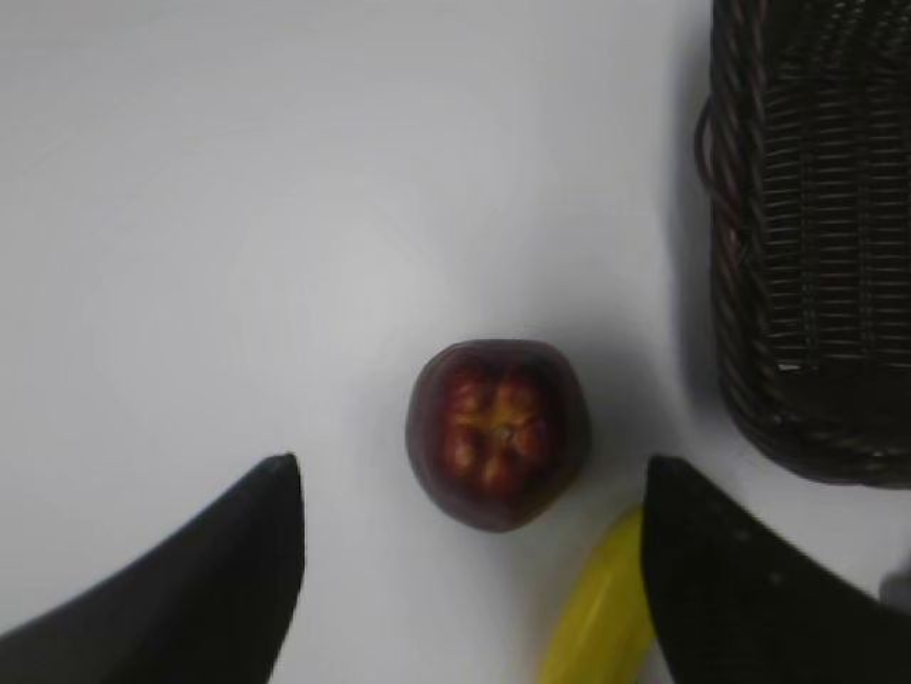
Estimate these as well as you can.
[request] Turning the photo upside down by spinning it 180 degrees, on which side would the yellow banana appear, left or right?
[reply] left
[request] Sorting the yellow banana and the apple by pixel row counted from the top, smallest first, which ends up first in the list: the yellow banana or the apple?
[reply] the apple
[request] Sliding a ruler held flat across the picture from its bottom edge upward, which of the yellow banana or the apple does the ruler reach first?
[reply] the yellow banana
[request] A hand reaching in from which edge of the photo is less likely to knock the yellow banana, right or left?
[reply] left
